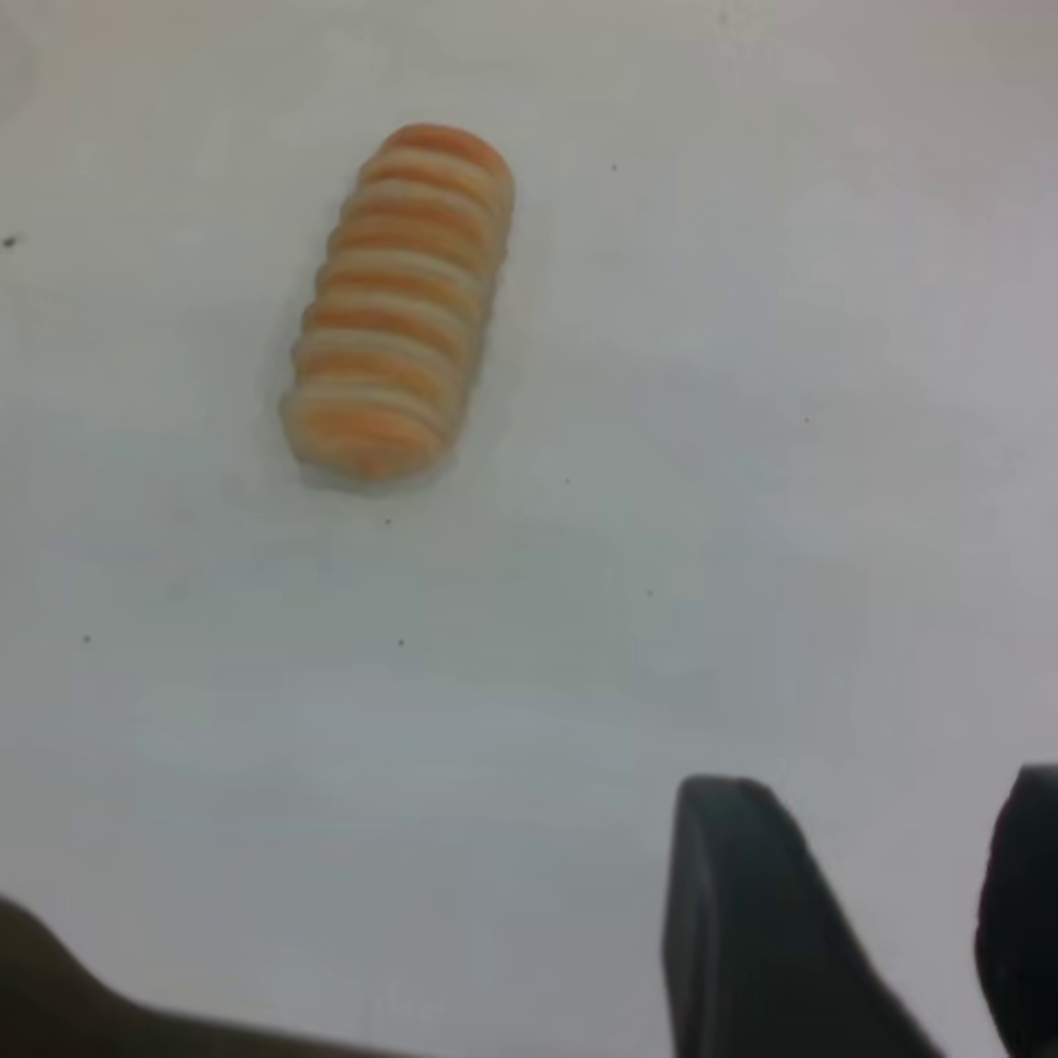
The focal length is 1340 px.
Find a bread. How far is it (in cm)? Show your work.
Location: (393, 320)
Opposite edges: (316, 280), (483, 324)
Apparent size = √((483 - 316)² + (324 - 280)²) = 173 px
Physical size ≈ 6.1 cm
Distance = focal length × physical size / apparent size = 1340 × 6.1 / 173 = 47.2 cm
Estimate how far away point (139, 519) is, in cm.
46.7
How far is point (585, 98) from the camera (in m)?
0.55
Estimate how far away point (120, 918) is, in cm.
40.7
